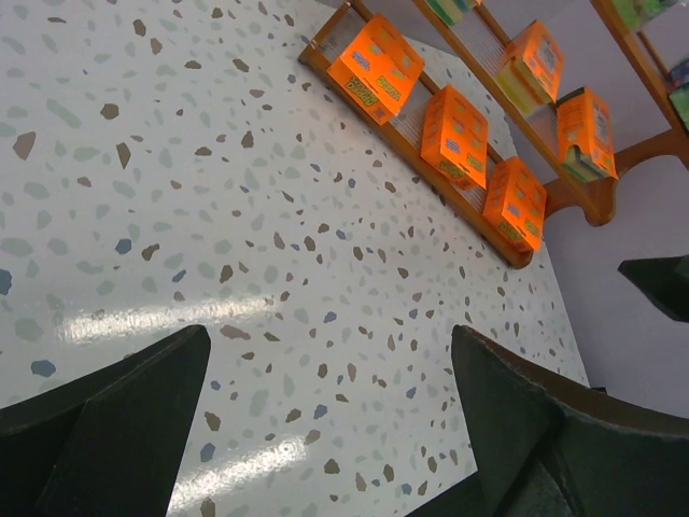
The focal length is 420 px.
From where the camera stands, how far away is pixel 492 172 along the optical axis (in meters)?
0.750

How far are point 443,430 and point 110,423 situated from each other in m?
0.515

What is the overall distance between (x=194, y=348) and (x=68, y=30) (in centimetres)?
42.2

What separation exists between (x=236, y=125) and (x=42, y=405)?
1.462ft

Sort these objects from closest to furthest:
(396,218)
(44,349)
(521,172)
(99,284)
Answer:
(44,349), (99,284), (396,218), (521,172)

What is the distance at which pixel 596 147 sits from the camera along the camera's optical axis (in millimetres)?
590

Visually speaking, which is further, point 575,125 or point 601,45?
point 601,45

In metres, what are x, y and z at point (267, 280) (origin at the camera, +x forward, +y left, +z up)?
(0.446, 0.089, -0.020)

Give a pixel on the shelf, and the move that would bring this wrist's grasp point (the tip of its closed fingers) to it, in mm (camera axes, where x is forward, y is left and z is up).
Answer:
[581, 199], offset (485, -358, 119)

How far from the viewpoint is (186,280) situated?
39.5 centimetres

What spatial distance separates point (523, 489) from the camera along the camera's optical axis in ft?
0.296

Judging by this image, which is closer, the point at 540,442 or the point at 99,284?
the point at 540,442

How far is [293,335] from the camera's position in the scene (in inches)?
17.60

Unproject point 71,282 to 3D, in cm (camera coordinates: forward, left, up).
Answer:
(33.9, 22.8, -1.7)

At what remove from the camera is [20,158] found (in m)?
0.342

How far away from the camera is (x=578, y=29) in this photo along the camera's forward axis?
79.6 cm

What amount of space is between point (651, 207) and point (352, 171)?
54.8cm

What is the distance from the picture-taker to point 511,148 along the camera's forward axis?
0.870 metres
